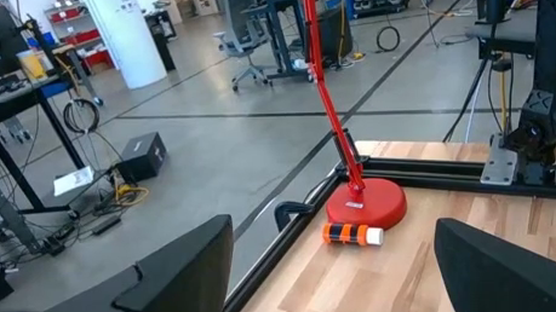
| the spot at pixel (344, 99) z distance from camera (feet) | 11.9 |
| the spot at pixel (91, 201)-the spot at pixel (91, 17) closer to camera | spot at pixel (91, 201) |
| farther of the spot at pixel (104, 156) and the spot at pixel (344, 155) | spot at pixel (104, 156) |
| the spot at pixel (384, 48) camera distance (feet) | 15.4 |
